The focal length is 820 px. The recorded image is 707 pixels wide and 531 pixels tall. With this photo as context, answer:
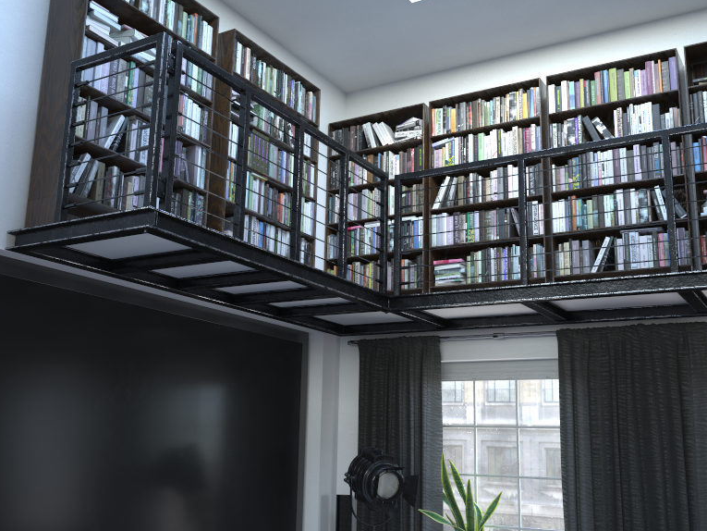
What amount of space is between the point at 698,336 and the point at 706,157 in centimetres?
111

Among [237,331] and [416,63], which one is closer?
[237,331]

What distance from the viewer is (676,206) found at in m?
5.23

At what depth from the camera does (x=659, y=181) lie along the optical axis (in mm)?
5360

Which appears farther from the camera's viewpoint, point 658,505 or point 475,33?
point 475,33

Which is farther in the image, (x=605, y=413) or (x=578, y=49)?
(x=578, y=49)

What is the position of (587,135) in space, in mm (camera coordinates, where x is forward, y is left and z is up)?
(5768, -1622, 903)

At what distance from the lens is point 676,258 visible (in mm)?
4523

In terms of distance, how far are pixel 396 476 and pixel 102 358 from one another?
6.66 feet

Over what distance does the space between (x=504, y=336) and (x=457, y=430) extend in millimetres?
818

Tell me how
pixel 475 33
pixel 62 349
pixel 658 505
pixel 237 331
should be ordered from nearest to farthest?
pixel 62 349 < pixel 658 505 < pixel 237 331 < pixel 475 33

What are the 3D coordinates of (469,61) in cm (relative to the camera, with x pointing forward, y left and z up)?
(644, -91, 159)

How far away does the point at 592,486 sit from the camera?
5.27m

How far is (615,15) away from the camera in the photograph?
18.9 ft

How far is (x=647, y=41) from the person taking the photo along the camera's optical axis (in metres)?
5.82

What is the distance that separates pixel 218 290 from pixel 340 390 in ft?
5.66

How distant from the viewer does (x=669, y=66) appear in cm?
544

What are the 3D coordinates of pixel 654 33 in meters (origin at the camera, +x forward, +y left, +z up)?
(5.80, -2.10, 1.61)

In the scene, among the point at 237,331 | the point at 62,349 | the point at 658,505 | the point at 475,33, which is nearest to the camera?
the point at 62,349

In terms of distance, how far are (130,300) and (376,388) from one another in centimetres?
218

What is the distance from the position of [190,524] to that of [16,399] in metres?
1.54

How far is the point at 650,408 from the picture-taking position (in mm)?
5193

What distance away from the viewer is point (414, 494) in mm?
5227
